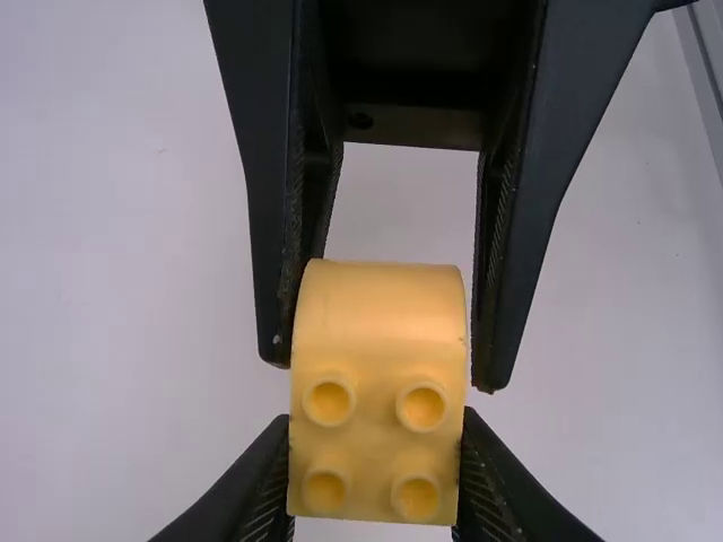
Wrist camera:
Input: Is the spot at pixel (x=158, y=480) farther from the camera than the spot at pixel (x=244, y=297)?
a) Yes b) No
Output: b
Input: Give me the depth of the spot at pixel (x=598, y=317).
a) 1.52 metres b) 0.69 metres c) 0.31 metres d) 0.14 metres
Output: c
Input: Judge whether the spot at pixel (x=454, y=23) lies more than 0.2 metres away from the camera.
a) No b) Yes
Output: a
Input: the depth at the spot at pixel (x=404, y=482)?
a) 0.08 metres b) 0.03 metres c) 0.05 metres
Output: a
